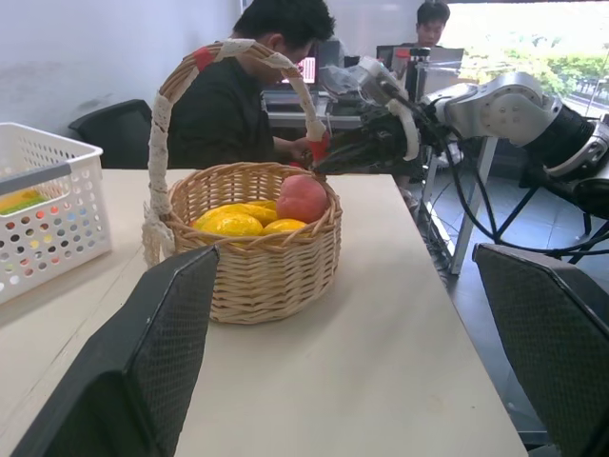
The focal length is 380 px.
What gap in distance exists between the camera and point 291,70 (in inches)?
12.27

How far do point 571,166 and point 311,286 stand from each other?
10.89 inches

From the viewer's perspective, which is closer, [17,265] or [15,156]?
[17,265]

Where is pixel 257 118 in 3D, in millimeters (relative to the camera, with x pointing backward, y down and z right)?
(-978, -287, -118)

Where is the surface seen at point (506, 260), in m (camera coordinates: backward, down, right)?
(-0.088, 0.007, 0.048)

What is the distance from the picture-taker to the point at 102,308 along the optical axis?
0.39 m

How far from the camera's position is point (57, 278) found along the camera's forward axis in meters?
0.44

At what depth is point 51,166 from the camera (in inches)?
15.69

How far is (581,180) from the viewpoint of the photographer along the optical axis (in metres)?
0.36

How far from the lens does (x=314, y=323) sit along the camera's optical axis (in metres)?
0.37

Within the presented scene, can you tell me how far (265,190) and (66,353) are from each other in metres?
0.28

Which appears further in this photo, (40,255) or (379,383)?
(40,255)

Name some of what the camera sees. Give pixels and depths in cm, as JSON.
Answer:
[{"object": "wicker basket", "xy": [271, 251], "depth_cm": 31.6}]

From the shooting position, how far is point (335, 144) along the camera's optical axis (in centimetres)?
39.5

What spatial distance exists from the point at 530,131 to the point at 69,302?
502 mm

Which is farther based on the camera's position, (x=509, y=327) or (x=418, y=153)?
(x=418, y=153)

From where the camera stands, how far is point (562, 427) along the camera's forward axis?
0.223 ft
